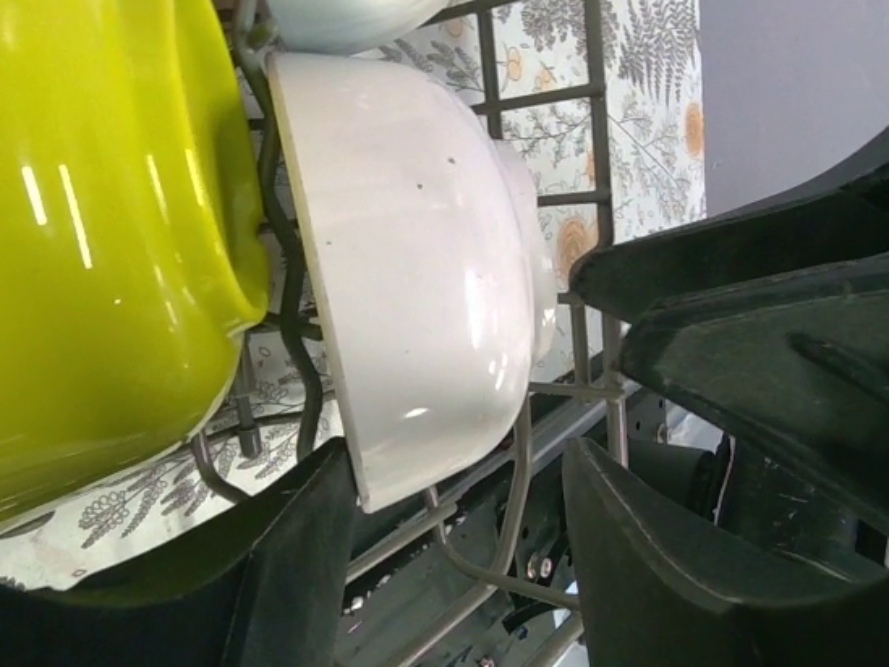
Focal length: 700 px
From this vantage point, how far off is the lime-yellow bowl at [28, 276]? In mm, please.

approx. 75 mm

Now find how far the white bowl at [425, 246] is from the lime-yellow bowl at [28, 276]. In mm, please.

approx. 67 mm

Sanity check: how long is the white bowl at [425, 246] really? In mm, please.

approx. 85 mm

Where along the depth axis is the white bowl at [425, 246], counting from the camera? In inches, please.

approx. 5.0 in

